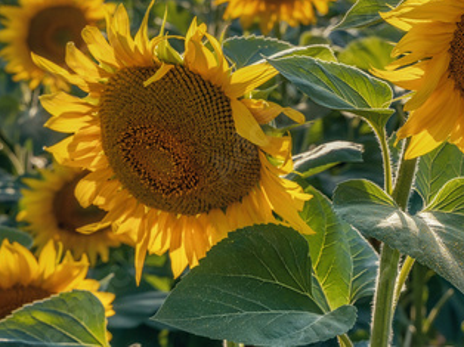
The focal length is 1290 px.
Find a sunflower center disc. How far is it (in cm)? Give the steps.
Position in the image: (176, 142)
Edge pixels: (107, 86), (243, 197)
Span in the image = sqrt((243 - 107)^2 + (197 - 86)^2) = 176 px
Actual span ≈ 13.0 cm
Distance = focal length * actual span / span in the image = 1290 * 13.0 / 176 = 95.3 cm
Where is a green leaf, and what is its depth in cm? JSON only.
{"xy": [436, 229], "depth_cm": 85.5}
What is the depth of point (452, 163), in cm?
100.8
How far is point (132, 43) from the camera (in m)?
0.942
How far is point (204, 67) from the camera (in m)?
0.918
